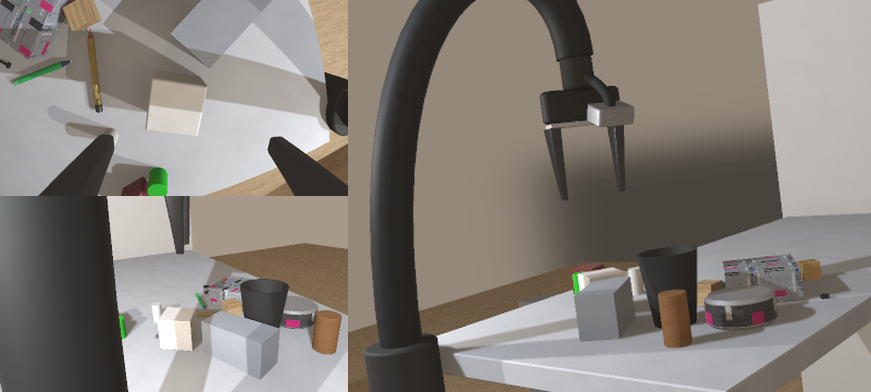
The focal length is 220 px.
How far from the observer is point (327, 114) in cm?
27.8

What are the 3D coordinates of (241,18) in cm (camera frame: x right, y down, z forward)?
(6.4, -7.6, 19.1)

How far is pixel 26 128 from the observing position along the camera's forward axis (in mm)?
276

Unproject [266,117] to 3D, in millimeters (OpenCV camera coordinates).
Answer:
(129, 26, 280)

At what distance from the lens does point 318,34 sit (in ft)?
3.59

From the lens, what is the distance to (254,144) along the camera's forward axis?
0.956 feet

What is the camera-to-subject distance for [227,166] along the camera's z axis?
0.30 metres

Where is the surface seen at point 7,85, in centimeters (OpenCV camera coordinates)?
(-24.8, -2.2, 25.6)

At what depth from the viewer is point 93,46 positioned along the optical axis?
0.790 ft

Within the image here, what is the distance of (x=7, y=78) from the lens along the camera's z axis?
0.25 metres

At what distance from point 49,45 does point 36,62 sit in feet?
0.11

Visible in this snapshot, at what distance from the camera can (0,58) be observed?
0.24 metres

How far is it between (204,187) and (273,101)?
6.46 inches

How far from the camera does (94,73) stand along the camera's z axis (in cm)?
24.9
